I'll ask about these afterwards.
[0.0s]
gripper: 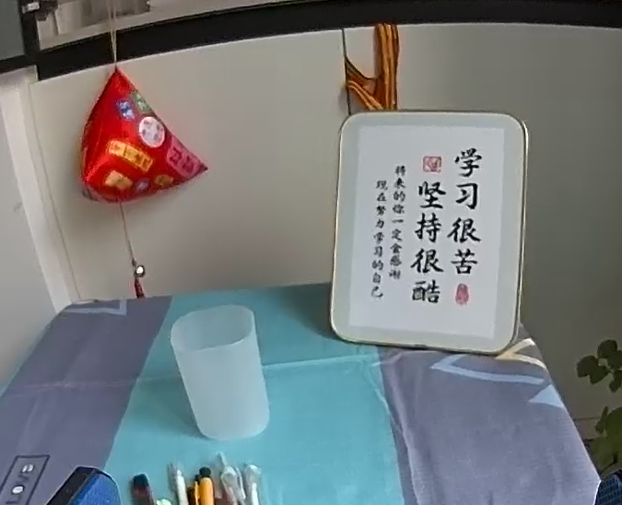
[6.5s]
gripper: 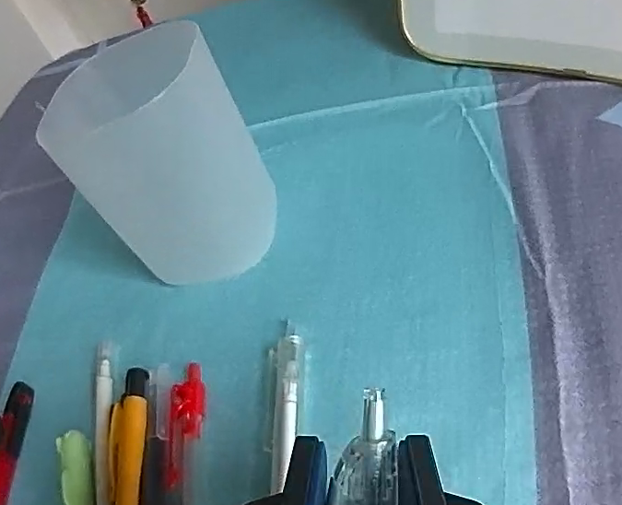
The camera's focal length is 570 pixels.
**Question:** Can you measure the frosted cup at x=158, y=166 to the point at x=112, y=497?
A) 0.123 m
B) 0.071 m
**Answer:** A

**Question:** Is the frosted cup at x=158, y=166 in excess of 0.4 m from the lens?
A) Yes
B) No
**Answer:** B

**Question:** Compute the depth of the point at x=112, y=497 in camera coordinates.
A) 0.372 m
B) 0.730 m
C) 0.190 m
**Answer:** C

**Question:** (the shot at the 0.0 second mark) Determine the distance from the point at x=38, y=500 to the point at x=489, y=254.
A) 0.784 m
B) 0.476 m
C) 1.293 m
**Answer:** B

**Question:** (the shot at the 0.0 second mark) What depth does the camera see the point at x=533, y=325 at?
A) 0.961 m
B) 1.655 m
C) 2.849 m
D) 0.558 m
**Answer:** A

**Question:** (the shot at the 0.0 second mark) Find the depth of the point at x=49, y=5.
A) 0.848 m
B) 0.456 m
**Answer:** A

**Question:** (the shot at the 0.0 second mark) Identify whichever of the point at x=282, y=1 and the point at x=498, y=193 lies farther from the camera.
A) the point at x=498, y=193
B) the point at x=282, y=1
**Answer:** B

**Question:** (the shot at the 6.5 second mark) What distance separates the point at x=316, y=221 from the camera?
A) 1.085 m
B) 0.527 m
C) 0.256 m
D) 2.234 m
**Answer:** C

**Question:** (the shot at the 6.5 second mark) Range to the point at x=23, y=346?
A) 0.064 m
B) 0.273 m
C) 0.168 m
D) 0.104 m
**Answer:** B

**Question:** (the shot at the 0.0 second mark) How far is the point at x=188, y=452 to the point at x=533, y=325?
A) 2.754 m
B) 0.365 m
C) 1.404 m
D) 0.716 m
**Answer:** D

